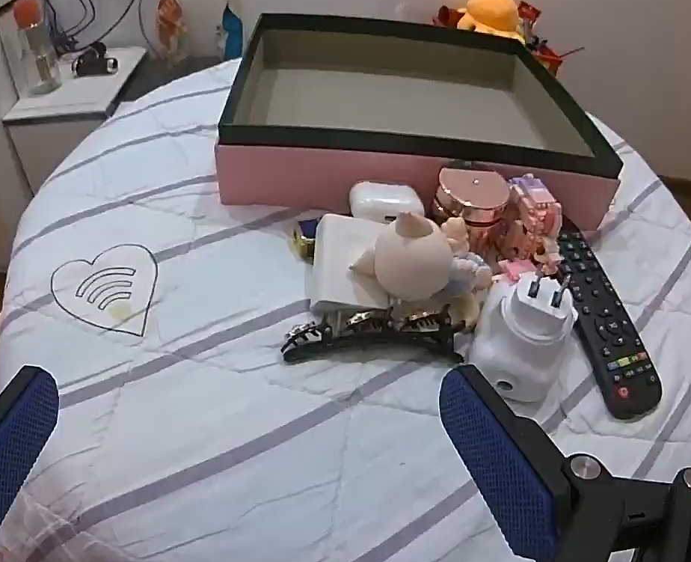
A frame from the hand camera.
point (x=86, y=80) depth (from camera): 97.2 cm.
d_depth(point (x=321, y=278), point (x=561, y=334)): 3.4 cm.
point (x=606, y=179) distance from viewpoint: 29.2 cm.
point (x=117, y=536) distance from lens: 15.8 cm.
